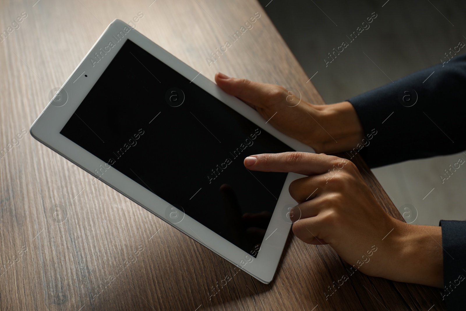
<question>The tablet at (174, 147) length (inches)?</question>
<answer>9.2</answer>
